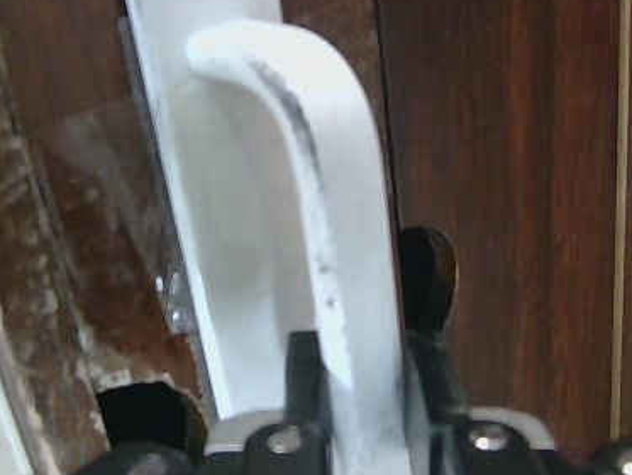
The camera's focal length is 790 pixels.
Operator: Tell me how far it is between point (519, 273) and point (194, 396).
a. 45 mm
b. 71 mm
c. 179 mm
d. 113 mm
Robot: d
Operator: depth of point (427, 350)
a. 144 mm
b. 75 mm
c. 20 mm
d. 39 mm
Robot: a
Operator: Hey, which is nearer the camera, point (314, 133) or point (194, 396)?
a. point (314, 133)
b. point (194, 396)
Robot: a
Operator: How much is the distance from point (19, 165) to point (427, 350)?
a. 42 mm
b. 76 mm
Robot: b
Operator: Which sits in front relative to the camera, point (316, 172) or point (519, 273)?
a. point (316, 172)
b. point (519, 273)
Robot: a
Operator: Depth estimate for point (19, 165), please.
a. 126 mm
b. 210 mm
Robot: a
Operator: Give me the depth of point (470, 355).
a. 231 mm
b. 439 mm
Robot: a
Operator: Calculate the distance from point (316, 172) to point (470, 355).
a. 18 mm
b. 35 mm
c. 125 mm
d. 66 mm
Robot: c
